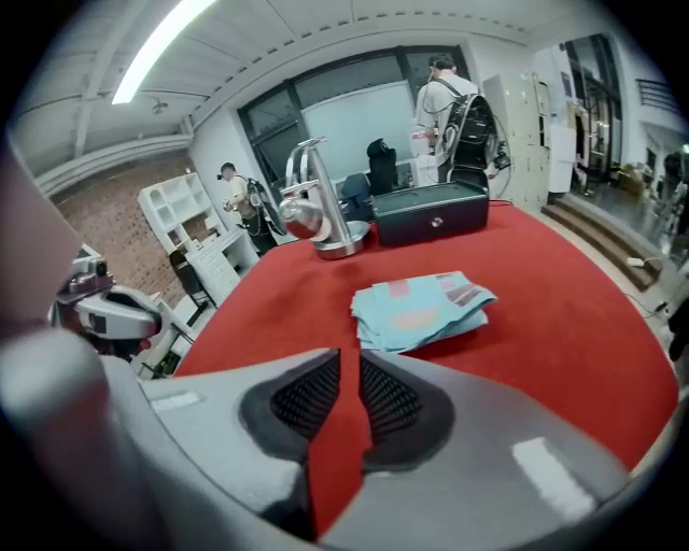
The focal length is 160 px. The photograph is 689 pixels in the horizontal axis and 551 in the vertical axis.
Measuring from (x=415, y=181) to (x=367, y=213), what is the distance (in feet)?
2.934

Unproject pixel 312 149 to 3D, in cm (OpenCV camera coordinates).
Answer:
(-7.2, -24.0, 27.5)

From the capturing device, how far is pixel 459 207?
0.880 ft

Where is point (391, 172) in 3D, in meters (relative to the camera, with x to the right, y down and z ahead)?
(0.403, -0.922, 1.383)

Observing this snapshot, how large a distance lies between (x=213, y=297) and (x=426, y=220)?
104.84 inches

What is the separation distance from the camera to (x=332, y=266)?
34.2 centimetres

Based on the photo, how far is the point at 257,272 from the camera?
0.435 meters

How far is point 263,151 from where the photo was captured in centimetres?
216.6

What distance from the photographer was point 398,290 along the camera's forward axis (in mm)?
213

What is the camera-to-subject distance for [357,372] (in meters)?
0.154

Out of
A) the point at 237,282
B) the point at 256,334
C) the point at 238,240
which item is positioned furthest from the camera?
the point at 238,240

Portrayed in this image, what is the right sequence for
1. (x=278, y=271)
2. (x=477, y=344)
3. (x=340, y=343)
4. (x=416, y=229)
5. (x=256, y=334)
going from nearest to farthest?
(x=477, y=344), (x=340, y=343), (x=256, y=334), (x=416, y=229), (x=278, y=271)

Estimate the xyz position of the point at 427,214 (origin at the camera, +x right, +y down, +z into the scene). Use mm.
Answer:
(152, -106, 286)

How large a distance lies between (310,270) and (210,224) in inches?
116.00

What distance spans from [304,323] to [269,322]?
73 millimetres

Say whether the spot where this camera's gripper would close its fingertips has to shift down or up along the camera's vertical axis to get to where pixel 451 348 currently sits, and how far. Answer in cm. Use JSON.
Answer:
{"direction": "down", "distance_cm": 2.8}

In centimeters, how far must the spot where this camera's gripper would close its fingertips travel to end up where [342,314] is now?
12.0

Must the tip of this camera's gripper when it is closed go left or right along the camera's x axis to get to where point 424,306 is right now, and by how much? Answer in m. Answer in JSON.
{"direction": "right", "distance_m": 0.095}

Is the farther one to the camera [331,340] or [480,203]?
[480,203]

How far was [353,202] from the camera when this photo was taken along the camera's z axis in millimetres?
1875

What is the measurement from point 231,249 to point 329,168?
2.171 metres

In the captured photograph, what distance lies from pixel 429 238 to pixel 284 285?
320mm

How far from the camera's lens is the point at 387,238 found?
1.067ft

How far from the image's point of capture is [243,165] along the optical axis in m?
2.015

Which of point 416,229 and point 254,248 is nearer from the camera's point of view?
point 416,229

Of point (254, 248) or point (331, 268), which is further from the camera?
point (254, 248)

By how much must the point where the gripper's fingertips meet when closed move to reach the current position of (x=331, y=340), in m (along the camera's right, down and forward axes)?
(-0.016, 0.037, 0.090)
